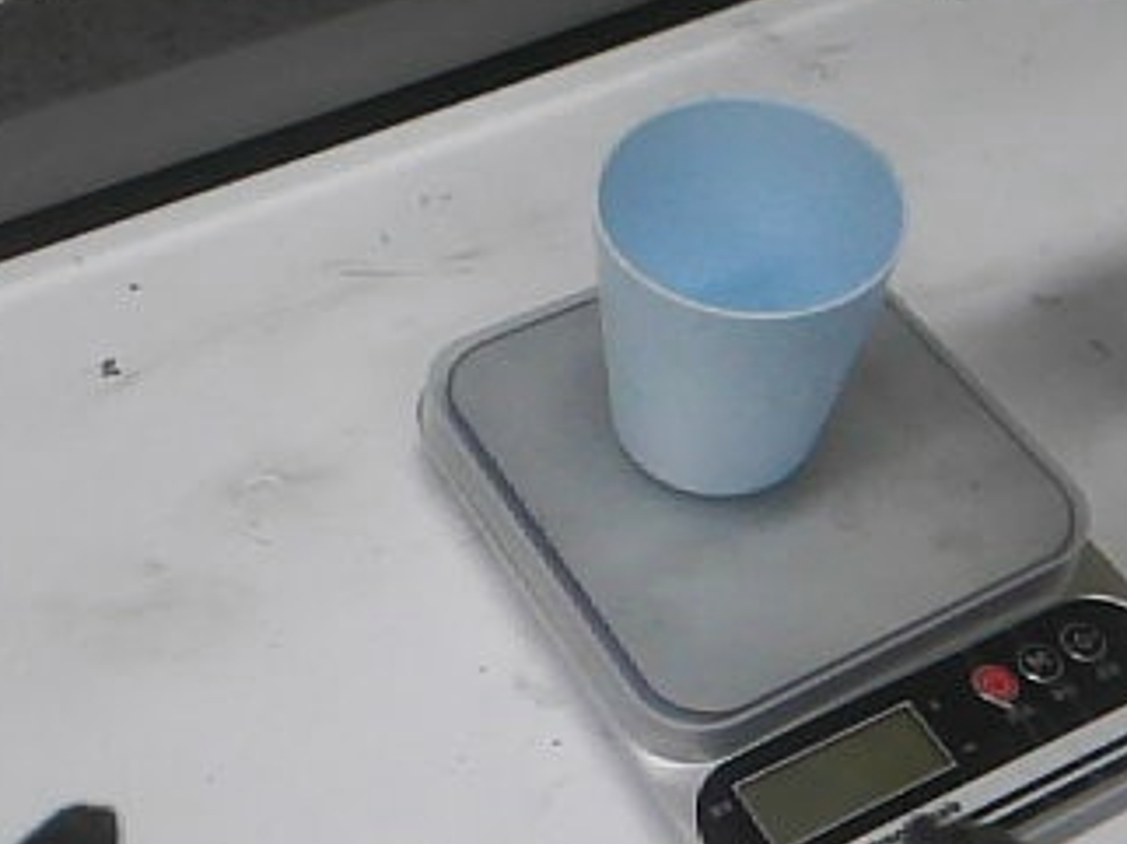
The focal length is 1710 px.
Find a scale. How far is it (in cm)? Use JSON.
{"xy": [873, 646], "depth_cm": 43.5}
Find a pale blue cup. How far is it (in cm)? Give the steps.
Pixel: (750, 215)
Endpoints: (750, 99), (750, 492)
Apparent span = 492 − 99 = 393 px
Physical span ≈ 9.9 cm
Distance = focal length × physical span ÷ apparent span = 1710 × 9.9 ÷ 393 = 43.1 cm
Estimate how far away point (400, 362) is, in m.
0.54
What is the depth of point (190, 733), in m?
0.46
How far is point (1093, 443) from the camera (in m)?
0.52
